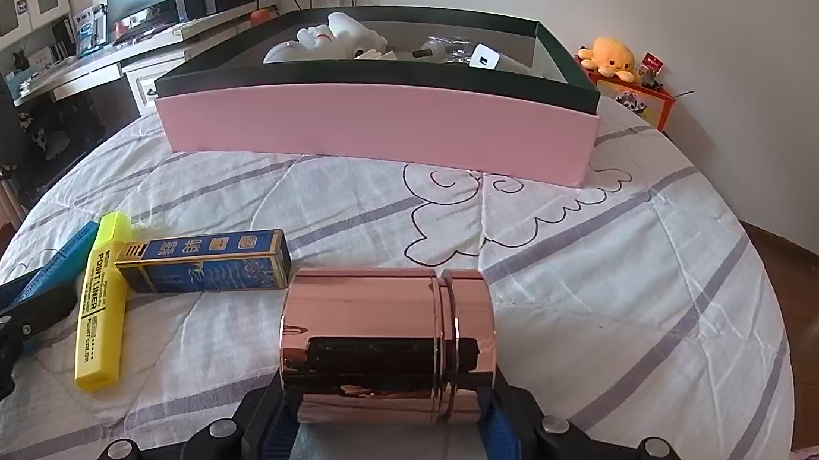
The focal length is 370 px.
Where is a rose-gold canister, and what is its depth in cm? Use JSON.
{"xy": [374, 346], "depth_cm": 8.5}
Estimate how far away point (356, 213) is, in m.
0.17
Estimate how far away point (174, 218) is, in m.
0.17
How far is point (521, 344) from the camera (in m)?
0.12
